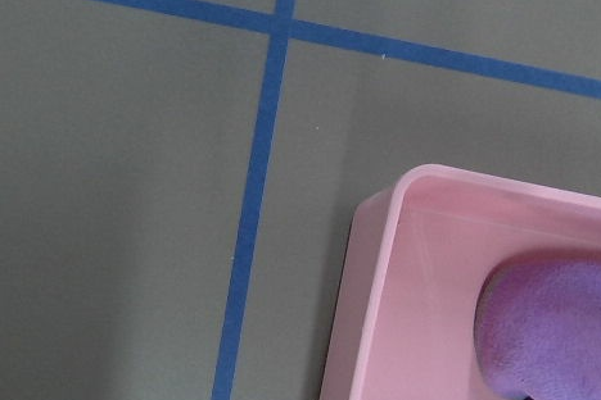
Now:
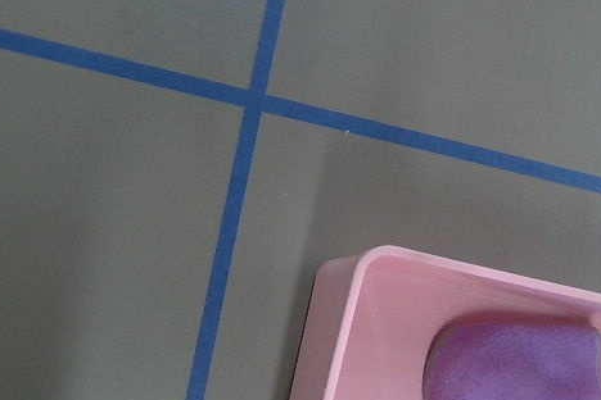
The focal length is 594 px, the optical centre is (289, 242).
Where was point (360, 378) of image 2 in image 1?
[405, 325]
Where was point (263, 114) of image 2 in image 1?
[291, 41]
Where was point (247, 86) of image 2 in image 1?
[271, 11]
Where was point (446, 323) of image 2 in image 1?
[499, 263]
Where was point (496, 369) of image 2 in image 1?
[556, 310]
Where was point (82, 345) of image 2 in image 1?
[110, 295]
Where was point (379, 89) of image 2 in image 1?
[417, 7]
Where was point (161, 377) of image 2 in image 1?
[193, 327]
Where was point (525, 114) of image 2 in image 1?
[584, 28]
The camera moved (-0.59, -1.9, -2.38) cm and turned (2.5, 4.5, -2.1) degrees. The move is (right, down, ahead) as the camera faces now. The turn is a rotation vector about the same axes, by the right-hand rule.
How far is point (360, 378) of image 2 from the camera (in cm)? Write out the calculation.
Match in image 1: (405, 325)
Lens distortion: small
Corrected for the turn = (405, 325) rotated by (-2.5, -4.5, 2.1) degrees = (354, 354)
Disparity in y = 354 - 378 = -24 px
Pixels from centre = 354 - 242 = 112 px
Depth = (focal length * move down - pixels from centre * move ahead) / disparity = (594 * (-1.9) - 112 * (-2.38)) / (-24) = (-1128.6 - (-266.56)) / (-24) = -862.04 / (-24) = 35.9 cm
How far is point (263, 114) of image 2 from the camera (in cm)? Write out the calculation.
Match in image 1: (291, 41)
Lens distortion: small
Corrected for the turn = (291, 41) rotated by (-2.5, -4.5, 2.1) degrees = (251, 68)
Disparity in y = 68 - 114 = -46 px
Pixels from centre = 68 - 242 = -174 px
Depth = (focal length * move down - pixels from centre * move ahead) / disparity = (594 * (-1.9) - (-174) * (-2.38)) / (-46) = (-1128.6 - 414.12) / (-46) = -1542.72 / (-46) = 33.5 cm
